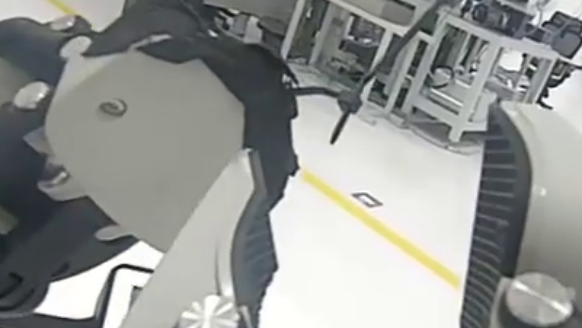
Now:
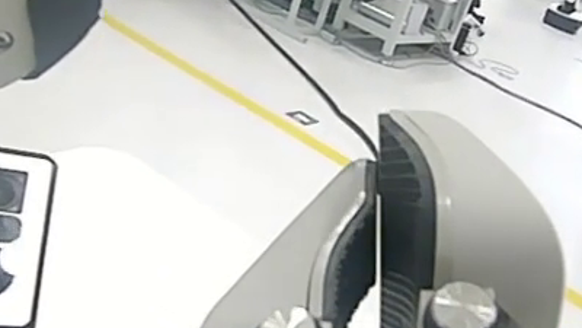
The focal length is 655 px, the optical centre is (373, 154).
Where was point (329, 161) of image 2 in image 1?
[389, 244]
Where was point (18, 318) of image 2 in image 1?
out of view
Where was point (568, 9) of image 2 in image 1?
out of view
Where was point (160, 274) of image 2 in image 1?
out of view
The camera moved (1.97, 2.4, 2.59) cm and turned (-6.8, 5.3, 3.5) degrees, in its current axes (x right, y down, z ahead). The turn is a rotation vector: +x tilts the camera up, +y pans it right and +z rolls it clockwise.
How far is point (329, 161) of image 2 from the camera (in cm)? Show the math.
Match in image 1: (389, 244)
Lens distortion: small
Without the rotation = (389, 244) rotated by (6.8, -5.3, -3.5) degrees = (332, 166)
Disparity in y = 166 - 161 = 5 px, too small to triangulate
Depth ≈ 268.3 cm
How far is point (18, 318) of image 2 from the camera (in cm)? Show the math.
Match in image 1: out of view, so can't triangulate
Depth ≈ 19.3 cm
